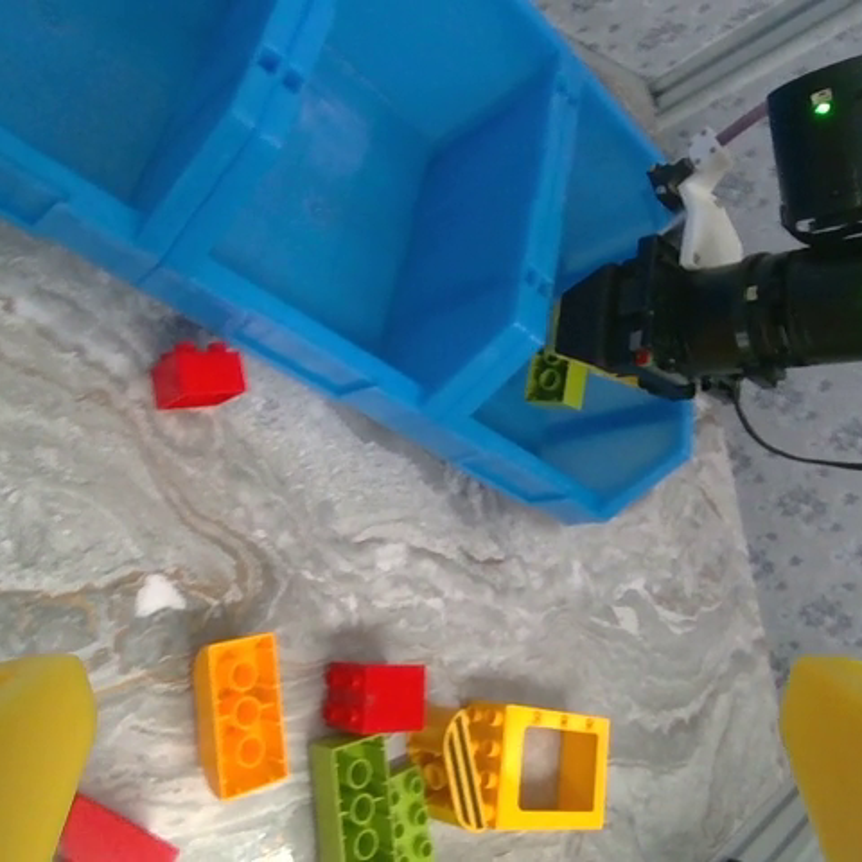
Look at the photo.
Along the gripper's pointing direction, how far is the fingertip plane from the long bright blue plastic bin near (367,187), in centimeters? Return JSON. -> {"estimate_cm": 38.8}
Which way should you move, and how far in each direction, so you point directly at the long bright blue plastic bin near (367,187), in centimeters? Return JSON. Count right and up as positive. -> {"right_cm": -4.2, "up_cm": 2.1}
